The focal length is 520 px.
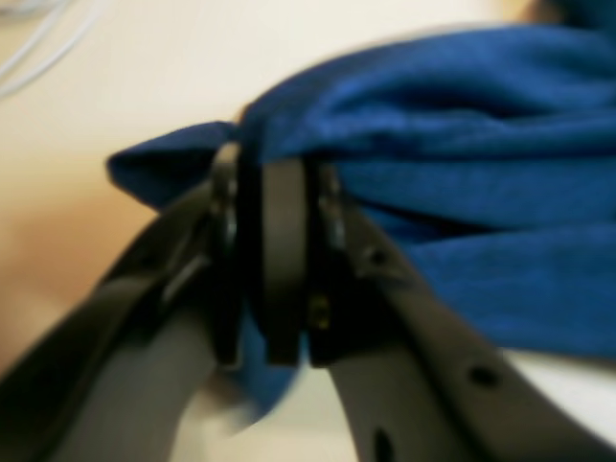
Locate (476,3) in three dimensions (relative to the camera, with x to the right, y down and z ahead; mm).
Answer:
(87, -119, 273)

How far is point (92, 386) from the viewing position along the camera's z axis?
0.06m

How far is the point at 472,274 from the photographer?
203 millimetres

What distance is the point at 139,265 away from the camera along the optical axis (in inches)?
3.26

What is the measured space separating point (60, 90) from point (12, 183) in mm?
61

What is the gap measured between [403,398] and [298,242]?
0.127 feet

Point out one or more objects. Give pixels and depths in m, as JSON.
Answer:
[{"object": "t-shirt", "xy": [602, 173], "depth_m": 0.214}]

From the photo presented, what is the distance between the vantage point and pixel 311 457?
0.24 metres

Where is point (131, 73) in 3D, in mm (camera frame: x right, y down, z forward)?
(-102, -91, 290)

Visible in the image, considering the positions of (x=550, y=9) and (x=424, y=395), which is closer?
(x=424, y=395)

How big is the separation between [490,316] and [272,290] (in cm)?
13.0

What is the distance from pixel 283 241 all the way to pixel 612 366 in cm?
18.5

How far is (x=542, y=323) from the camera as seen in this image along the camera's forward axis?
0.673ft

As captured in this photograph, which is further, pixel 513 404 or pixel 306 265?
pixel 306 265

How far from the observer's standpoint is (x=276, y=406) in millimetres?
242

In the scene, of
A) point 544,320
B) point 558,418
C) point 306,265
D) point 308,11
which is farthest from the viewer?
point 308,11

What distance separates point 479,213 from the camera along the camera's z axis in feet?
0.67

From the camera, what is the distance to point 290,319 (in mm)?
102
